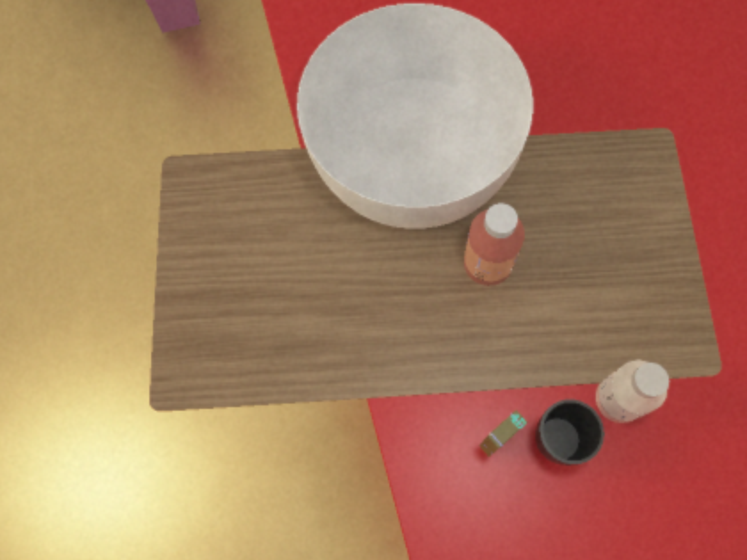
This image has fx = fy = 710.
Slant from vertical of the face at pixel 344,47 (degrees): 4
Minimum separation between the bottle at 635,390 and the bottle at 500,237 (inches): 5.8
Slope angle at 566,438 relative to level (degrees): 1
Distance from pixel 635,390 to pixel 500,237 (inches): 7.3
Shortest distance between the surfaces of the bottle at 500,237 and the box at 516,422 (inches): 5.7
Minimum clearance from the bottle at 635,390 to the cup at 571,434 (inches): 0.9
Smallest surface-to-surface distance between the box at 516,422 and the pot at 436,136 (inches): 8.1
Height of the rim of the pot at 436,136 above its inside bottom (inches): 4.0
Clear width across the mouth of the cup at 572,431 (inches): 2.1
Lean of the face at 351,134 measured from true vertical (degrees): 90
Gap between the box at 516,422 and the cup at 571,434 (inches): 0.6
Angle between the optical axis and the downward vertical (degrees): 19
